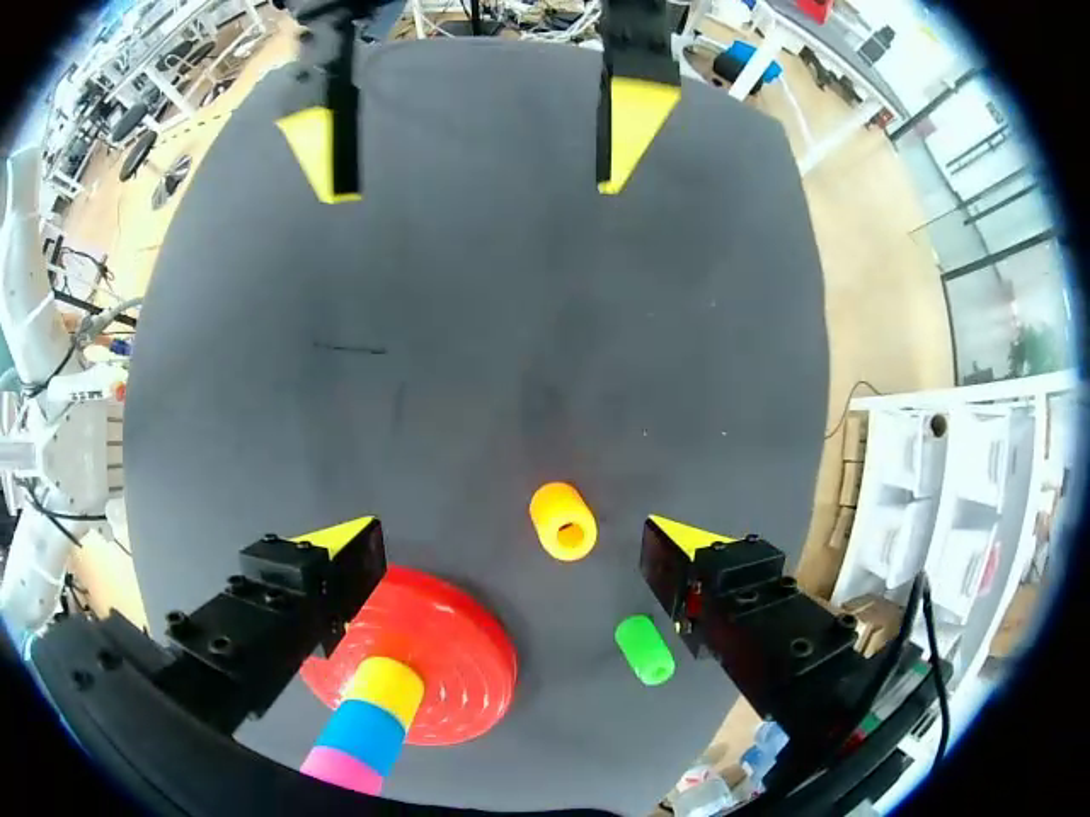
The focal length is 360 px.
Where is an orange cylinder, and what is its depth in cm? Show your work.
Location: (566, 526)
Opposite edges: (536, 534), (588, 508)
Size in the image = sqrt((588 - 536)^2 + (534 - 508)^2) = 58 px
Real size: about 2.8 cm
Depth = focal length * real size / size in the image = 360 * 2.8 / 58 = 17.4 cm
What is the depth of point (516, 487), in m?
0.209
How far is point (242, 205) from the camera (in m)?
0.214
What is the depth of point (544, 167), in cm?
21.9
